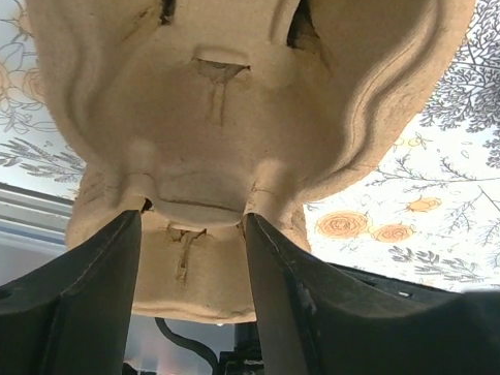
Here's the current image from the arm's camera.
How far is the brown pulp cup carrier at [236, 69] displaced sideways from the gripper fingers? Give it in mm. 16 mm right.
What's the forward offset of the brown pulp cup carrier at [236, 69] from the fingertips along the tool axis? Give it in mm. 43 mm.
